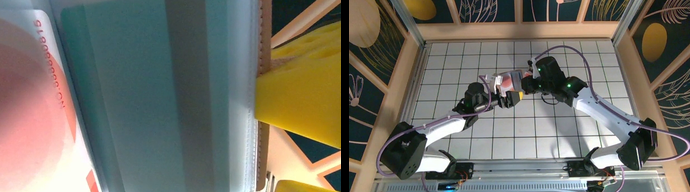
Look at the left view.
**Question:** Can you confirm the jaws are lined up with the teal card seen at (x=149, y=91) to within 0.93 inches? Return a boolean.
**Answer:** false

